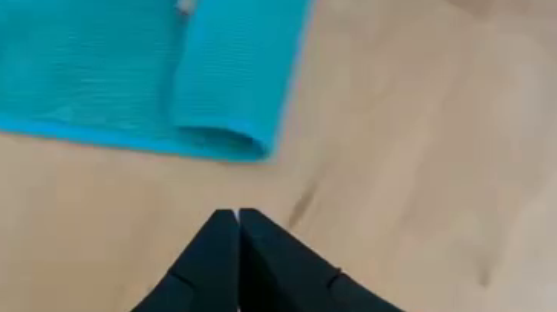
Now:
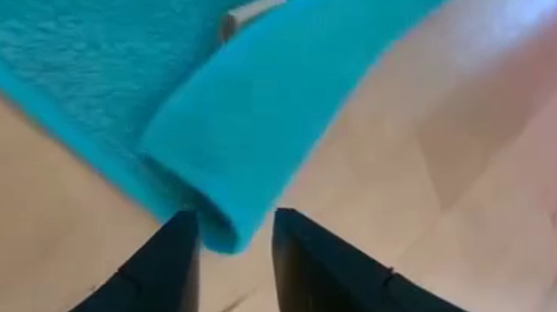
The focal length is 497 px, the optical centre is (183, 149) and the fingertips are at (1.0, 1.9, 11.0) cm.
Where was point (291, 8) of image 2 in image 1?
out of view
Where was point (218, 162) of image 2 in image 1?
[230, 102]
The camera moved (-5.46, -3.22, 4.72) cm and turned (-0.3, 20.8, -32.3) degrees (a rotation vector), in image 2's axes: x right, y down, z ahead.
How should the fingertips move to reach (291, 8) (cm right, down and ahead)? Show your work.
In image 1: out of view, so can't triangulate
Estimated depth ≈ 16.8 cm
Right of the camera = (x - centre x) × depth / focal length = (291 - 183) × 16.8 / 497 = 3.7 cm
Down from the camera = (y - centre y) × depth / focal length = (8 - 149) × 16.8 / 497 = -4.8 cm
From the fingertips = (right, down, depth) - fingertips = (3.7, -4.8, 16.8) - (1.0, 1.9, 11.0) = (2.7, -6.7, 5.8) cm
Between the fingers? no
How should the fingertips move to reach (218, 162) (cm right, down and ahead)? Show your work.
In image 1: (230, 102)
Lens distortion: small
With the camera's turn undone = (230, 102) rotated by (0.3, -20.8, 32.3) degrees = (75, 81)
Disparity in x = 75 - 218 = -143 px
Pixels from centre = 75 - 183 = -108 px
Depth = (focal length × move right - pixels from centre × move ahead) / disparity = (497 × (-5.46) - (-108) × 4.72) / (-143) = (-2713.62 - (-509.76)) / (-143) = -2203.86 / (-143) = 15.4 cm
Right of the camera = (x - centre x) × depth / focal length = (218 - 183) × 15.4 / 497 = 1.1 cm
Down from the camera = (y - centre y) × depth / focal length = (162 - 149) × 15.4 / 497 = 0.4 cm
From the fingertips = (right, down, depth) - fingertips = (1.1, 0.4, 15.4) - (1.0, 1.9, 11.0) = (0.1, -1.5, 4.4) cm
Between the fingers? no
